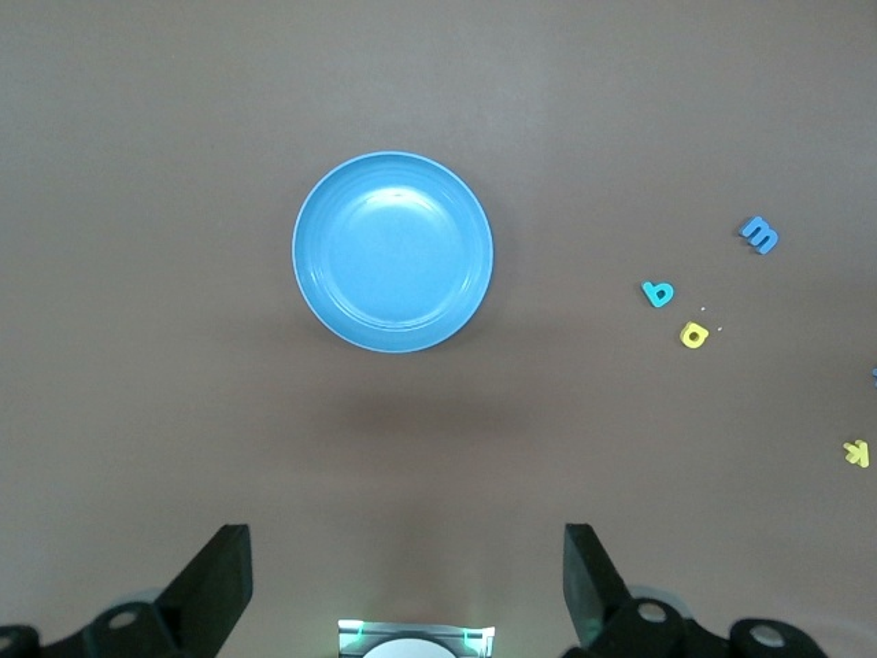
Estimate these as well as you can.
[request] Set the gripper width for the blue plate at [391, 236]: how wide is it? [inches] Digits only.
[reply] 8
